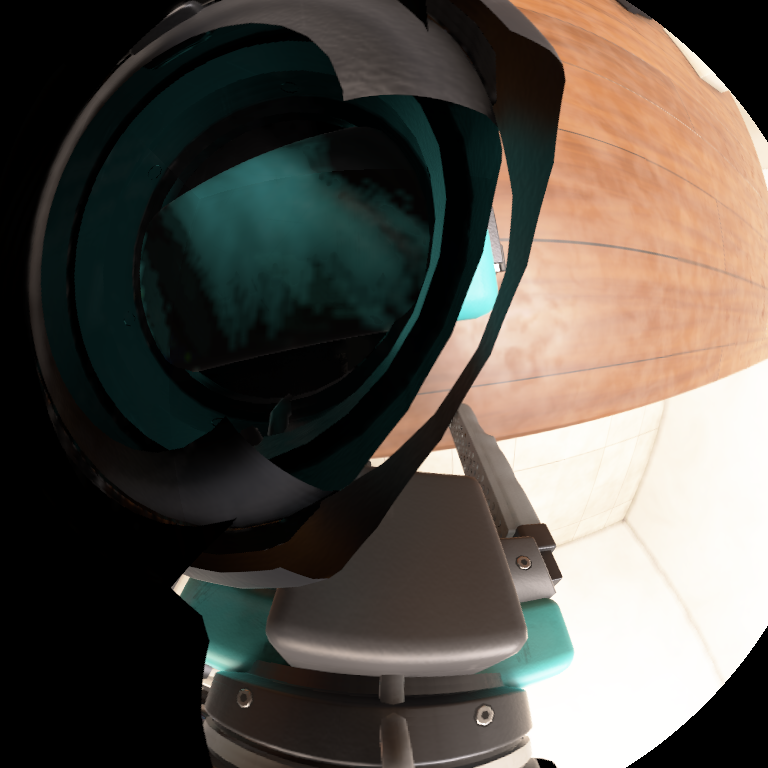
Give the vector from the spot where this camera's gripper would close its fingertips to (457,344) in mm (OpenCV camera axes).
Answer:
(67, -50, 80)

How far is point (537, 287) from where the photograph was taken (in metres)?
0.225

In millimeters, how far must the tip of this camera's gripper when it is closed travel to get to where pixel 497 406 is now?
153

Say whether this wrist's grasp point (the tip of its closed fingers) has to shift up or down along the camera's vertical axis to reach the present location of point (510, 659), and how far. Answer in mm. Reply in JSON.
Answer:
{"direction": "down", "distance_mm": 36}

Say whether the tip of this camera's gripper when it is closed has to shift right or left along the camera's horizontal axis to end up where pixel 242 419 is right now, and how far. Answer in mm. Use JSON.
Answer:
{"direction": "left", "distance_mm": 29}

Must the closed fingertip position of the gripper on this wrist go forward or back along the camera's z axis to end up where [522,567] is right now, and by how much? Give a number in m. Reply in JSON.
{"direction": "back", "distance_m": 0.119}

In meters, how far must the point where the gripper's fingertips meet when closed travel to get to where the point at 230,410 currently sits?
0.125

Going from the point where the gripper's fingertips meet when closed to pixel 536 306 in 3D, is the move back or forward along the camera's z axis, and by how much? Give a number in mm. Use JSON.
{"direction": "forward", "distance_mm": 63}

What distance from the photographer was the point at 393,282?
40 millimetres

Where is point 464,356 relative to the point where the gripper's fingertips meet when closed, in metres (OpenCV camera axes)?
(0.074, -0.040, 0.083)

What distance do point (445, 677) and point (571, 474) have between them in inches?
63.26

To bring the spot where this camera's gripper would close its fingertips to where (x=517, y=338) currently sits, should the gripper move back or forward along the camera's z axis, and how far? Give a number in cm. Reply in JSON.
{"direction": "forward", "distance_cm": 7.5}

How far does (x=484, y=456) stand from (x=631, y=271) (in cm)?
30.9

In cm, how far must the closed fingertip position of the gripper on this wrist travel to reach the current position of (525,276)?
18.4

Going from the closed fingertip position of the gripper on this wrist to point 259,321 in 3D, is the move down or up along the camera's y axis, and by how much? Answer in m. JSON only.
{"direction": "up", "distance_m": 0.024}

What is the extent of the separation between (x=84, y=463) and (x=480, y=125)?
0.187 feet

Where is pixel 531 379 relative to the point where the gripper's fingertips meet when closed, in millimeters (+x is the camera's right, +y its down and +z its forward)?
(151, -18, 88)

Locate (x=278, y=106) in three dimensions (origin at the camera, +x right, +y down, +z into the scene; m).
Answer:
(-0.020, -0.052, 0.029)

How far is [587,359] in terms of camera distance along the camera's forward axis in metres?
0.246

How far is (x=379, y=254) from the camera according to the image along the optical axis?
0.126 feet
